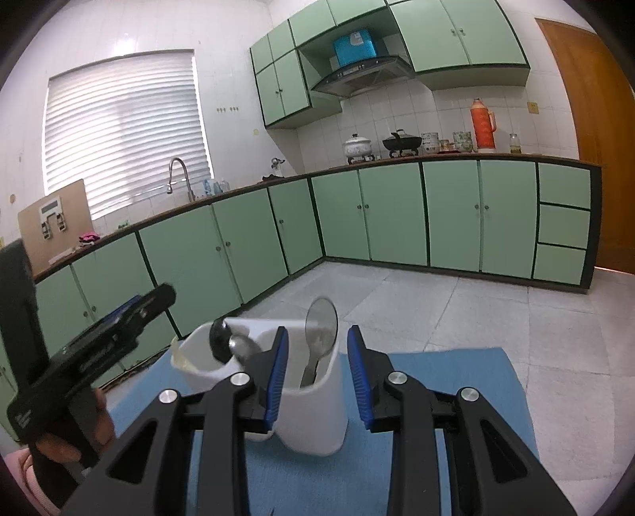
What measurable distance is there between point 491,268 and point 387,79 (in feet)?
5.526

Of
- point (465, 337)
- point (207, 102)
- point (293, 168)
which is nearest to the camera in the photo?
point (465, 337)

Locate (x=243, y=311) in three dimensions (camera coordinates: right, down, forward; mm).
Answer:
(-510, 287, 1621)

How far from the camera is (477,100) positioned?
3.137 feet

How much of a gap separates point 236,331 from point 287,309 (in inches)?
52.49

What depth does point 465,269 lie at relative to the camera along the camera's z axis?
1.393 meters

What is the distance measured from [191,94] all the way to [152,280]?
66.09 inches

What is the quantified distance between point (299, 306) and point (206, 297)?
0.603 meters

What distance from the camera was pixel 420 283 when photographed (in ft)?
4.928

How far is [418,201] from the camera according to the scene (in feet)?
4.703

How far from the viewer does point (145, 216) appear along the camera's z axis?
4.882ft

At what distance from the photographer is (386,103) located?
1.722 metres

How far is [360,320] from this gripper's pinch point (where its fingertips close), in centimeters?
120.2

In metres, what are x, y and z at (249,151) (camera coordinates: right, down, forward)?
(-0.661, -1.144, 2.089)

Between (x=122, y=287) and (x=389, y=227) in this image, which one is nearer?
(x=122, y=287)

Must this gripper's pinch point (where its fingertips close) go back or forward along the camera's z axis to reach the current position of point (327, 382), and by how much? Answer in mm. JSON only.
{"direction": "forward", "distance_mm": 24}

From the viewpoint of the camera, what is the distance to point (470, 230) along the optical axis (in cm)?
127.2

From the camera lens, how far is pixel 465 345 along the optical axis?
903 mm

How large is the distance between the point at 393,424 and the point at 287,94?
2431 millimetres

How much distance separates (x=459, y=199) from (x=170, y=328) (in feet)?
6.277

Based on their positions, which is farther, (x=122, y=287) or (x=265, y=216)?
(x=265, y=216)

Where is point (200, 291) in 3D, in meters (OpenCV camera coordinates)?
(-0.721, 0.130, 1.374)

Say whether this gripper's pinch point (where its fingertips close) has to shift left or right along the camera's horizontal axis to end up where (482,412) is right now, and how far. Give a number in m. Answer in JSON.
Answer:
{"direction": "right", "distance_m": 0.052}

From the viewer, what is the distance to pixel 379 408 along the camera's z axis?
0.070 m

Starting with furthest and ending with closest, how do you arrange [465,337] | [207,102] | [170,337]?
[207,102]
[170,337]
[465,337]

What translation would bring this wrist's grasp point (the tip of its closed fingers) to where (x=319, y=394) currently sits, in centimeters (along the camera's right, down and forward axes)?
(0.0, 4.8, 2.1)

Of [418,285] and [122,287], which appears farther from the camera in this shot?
[418,285]
